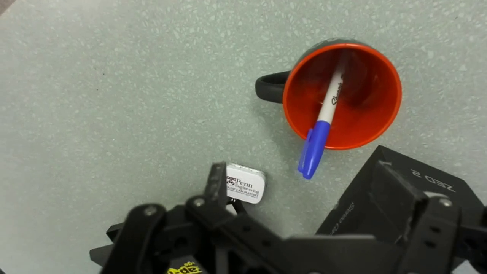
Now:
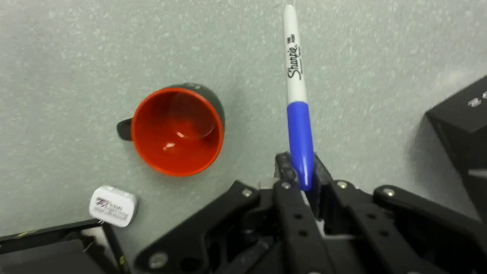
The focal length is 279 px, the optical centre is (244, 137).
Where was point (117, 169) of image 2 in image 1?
[242, 146]
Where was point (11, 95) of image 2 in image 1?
[135, 85]
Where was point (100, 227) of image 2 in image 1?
[231, 205]
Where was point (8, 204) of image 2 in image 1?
[147, 188]
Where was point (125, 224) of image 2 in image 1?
[257, 201]
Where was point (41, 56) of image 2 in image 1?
[156, 39]
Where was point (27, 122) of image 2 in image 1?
[153, 110]
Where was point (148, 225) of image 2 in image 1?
[278, 200]
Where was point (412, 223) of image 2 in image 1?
on the gripper
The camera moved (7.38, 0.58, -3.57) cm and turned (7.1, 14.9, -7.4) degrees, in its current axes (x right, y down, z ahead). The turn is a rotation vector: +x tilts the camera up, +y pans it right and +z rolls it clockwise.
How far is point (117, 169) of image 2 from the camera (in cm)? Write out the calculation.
Same point in image 1: (242, 146)
Lens distortion: small
Corrected for the turn = (242, 146) rotated by (-7.1, -14.9, 7.4) degrees = (164, 177)
Shift in x = 164 - 117 = 47 px
Pixels from centre = 164 - 244 = -80 px
Depth = (focal length × move right - pixels from centre × move ahead) / shift = (279 × 7.38 - (-80) × (-3.57)) / 47 = (2059.02 - 285.6) / 47 = 1773.42 / 47 = 37.7 cm
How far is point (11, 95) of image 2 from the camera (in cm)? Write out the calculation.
Same point in image 1: (135, 85)
Lens distortion: small
Corrected for the turn = (135, 85) rotated by (-7.1, -14.9, 7.4) degrees = (50, 95)
Shift in x = 50 - 11 = 39 px
Pixels from centre = 50 - 244 = -194 px
Depth = (focal length × move right - pixels from centre × move ahead) / shift = (279 × 7.38 - (-194) × (-3.57)) / 39 = (2059.02 - 692.58) / 39 = 1366.44 / 39 = 35.0 cm
